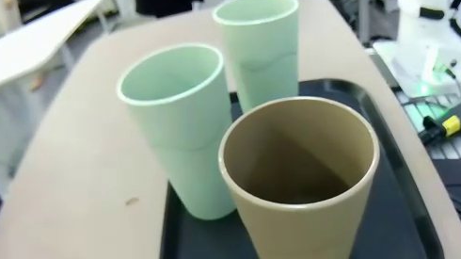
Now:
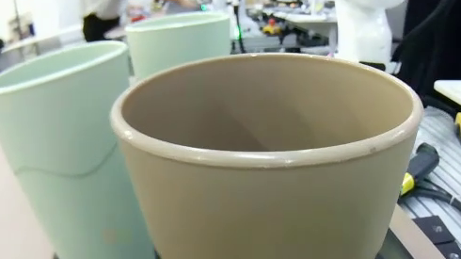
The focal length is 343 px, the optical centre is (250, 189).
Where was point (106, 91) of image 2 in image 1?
[216, 97]
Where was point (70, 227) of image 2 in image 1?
[189, 176]
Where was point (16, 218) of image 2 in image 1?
[126, 153]
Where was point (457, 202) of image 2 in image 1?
out of view
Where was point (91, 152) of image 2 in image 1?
[207, 134]
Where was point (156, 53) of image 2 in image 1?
[242, 41]
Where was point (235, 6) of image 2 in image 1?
out of view
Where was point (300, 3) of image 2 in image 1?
out of view
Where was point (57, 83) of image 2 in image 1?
[185, 99]
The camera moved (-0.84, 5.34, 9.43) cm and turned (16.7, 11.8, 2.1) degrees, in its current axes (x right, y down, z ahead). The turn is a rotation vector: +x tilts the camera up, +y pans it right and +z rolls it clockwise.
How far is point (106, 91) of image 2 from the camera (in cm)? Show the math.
Same point in image 1: (216, 97)
Lens distortion: too large to triangulate
Depth ≈ 15.1 cm
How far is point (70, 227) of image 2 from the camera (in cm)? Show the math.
Same point in image 1: (189, 176)
Lens distortion: too large to triangulate
Depth ≈ 17.4 cm
